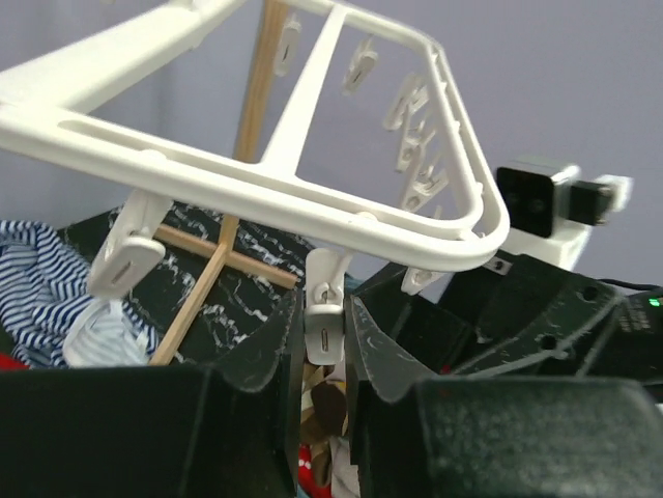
<question>More than 270 millimeters between the camera and the spot at pixel 157,78? (yes/no)</question>
<answer>yes</answer>
<question>Does this frame include the striped cloth? (yes/no)</question>
<answer>yes</answer>
